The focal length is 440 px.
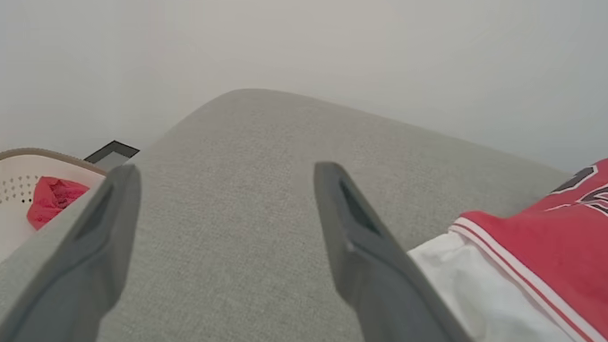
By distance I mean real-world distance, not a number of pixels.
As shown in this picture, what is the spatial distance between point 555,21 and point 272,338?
1.858 ft

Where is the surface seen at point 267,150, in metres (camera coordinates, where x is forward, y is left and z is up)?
(0.420, 0.035, 0.019)

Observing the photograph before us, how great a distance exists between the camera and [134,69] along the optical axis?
0.813 meters

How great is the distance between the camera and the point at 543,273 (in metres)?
0.278

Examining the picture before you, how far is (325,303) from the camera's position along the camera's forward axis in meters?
0.300

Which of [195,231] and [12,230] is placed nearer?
[195,231]

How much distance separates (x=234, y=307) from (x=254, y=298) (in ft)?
0.048

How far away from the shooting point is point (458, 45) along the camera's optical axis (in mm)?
652

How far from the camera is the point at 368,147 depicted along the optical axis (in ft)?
1.438

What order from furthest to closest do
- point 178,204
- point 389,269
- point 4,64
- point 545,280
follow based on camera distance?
point 4,64
point 178,204
point 545,280
point 389,269

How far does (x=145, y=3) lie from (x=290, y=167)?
0.512m

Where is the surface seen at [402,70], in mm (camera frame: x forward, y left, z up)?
(691, -150, 156)

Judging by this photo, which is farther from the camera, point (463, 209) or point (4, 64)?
point (4, 64)

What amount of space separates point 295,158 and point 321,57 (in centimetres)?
34.3

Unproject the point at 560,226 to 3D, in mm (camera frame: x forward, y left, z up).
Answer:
(299, -155, -32)

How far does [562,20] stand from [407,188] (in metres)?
0.395

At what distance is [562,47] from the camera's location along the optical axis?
2.053 ft

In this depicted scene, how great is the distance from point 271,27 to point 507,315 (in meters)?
0.551

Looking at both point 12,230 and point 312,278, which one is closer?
point 312,278

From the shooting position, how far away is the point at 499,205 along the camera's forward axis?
0.390 metres

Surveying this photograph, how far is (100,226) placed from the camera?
0.079 meters

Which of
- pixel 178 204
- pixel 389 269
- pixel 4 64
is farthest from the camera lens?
pixel 4 64

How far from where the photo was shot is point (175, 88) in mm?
816
